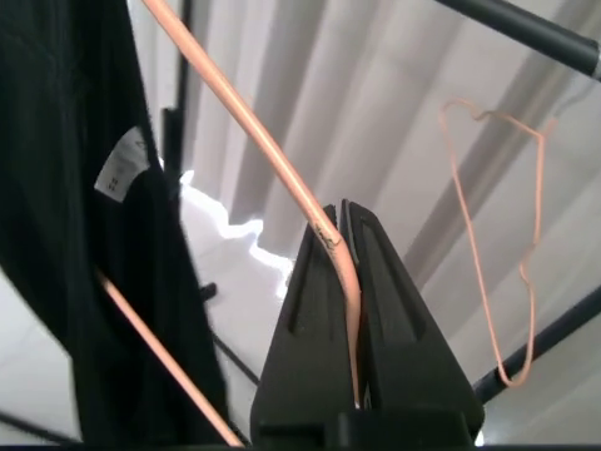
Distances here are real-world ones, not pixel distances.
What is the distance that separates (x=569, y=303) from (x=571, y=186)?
0.260m

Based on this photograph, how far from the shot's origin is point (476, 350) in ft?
3.432

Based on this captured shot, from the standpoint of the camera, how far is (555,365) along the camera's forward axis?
940mm

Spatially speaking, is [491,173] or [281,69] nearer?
[491,173]

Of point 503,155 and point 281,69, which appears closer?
point 503,155

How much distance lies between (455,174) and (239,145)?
71.1 cm

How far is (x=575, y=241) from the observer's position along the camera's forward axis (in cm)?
81.1

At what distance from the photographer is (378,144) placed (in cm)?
104.1

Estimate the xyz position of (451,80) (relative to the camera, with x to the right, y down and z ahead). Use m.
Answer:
(0.326, -0.312, 0.864)

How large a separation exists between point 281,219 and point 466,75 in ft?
2.451

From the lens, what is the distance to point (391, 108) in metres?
0.980

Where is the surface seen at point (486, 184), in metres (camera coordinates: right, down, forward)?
(0.417, -0.091, 0.897)

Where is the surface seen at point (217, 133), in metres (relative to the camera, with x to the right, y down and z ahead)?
(-0.292, -0.325, 1.435)

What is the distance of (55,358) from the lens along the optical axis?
1.088 meters

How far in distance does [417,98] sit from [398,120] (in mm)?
72

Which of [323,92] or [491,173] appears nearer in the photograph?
[491,173]

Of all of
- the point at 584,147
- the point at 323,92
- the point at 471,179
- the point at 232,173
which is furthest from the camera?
the point at 232,173

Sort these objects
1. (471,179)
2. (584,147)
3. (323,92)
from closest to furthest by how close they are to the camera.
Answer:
(584,147), (471,179), (323,92)

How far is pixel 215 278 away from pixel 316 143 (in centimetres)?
57.6

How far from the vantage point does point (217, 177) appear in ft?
5.004

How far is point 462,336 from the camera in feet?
3.497

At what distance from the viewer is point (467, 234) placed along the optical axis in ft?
3.147

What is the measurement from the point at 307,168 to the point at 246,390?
2.223 feet
